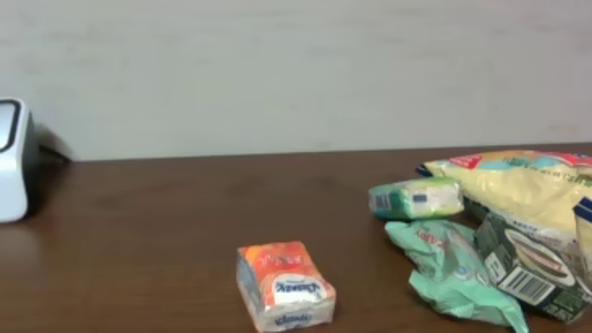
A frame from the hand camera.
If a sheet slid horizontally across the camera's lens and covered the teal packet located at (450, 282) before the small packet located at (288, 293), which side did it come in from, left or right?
right
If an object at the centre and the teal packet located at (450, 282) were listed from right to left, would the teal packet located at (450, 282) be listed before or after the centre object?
before
